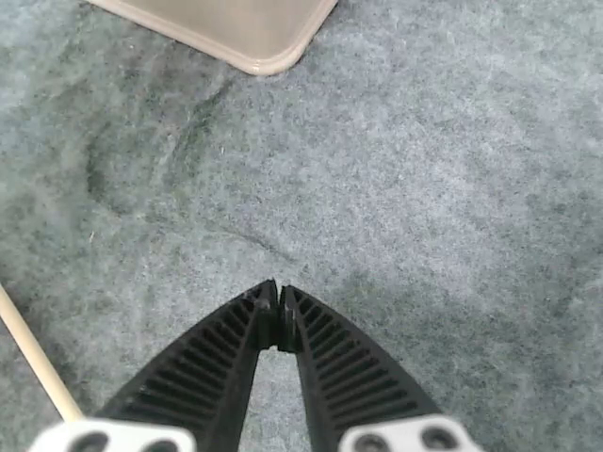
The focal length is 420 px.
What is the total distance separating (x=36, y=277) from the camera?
0.550ft

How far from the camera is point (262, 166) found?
180mm

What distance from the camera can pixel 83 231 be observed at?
0.173m

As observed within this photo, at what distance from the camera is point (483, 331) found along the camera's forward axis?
15.3cm

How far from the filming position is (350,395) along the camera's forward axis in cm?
8.5

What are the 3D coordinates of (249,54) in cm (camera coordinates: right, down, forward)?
(-2.7, -7.6, 18.8)

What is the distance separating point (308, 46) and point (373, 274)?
4.33 inches

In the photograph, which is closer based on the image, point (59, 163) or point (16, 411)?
point (16, 411)

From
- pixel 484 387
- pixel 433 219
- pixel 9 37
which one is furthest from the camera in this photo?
pixel 9 37

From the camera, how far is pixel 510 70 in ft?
0.616

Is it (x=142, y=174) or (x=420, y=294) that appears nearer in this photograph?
(x=420, y=294)

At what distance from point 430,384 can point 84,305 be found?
5.17 inches

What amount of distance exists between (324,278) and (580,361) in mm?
94

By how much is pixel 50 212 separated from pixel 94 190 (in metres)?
0.020

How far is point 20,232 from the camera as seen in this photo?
174 mm

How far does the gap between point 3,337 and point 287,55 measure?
6.35 inches

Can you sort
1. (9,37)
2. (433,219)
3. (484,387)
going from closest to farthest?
(484,387), (433,219), (9,37)

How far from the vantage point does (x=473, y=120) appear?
18.2cm

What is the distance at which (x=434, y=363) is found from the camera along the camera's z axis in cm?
15.1

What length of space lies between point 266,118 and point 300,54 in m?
0.034

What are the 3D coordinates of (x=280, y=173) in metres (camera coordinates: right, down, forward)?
(-0.013, -0.022, 0.178)

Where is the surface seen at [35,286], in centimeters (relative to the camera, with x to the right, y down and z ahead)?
(-10.8, 2.4, 16.7)
